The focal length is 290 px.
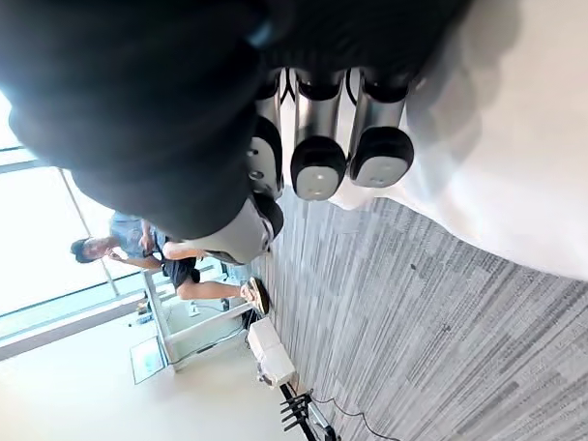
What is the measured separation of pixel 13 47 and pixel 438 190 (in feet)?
0.487

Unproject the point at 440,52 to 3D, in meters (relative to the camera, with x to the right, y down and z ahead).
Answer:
(0.053, -0.060, 0.107)

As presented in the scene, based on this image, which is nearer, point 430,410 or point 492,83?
point 492,83

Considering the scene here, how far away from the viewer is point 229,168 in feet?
0.236

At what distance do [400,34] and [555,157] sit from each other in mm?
67

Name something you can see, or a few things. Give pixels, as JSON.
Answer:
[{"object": "bright window", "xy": [25, 248]}, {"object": "person", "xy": [172, 261]}]

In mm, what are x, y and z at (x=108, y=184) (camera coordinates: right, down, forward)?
(-39, -8, 62)

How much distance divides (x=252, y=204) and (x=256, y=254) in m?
0.030

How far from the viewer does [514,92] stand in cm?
9.5

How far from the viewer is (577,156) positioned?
0.088 meters

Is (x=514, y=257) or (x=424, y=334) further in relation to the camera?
(x=424, y=334)

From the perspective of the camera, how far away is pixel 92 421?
1924 millimetres

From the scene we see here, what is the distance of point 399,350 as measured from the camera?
3.419 feet

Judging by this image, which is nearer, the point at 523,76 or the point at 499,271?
the point at 523,76

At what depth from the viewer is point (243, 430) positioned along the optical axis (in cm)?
214.2

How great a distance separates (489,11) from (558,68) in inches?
1.05

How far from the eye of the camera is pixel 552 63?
0.084 m

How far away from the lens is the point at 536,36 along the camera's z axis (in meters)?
0.085
